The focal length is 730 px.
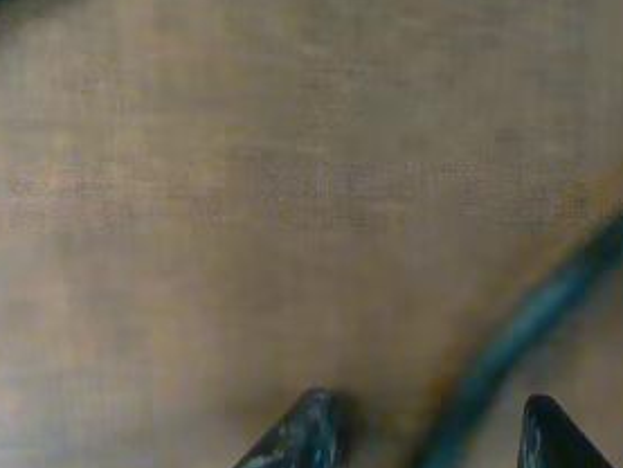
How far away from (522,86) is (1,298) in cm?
7.1

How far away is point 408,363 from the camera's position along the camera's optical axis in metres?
0.104

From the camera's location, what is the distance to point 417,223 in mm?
100

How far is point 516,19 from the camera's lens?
3.78 inches

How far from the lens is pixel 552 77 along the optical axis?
9.8 cm

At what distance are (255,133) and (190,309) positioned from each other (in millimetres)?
24

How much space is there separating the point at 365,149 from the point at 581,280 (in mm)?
39

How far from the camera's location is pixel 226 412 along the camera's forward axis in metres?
0.102

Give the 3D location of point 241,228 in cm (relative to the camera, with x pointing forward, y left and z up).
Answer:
(9.7, 0.8, 0.1)

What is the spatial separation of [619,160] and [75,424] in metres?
0.082

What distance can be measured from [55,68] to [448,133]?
0.049m

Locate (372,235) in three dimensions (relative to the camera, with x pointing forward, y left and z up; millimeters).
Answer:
(100, -9, 0)

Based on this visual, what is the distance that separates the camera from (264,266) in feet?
0.323

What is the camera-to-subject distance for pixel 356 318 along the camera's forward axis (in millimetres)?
102

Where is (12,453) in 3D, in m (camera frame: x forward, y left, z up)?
(0.099, 0.036, -0.026)

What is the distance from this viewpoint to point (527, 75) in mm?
98

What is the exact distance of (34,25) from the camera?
0.290 feet
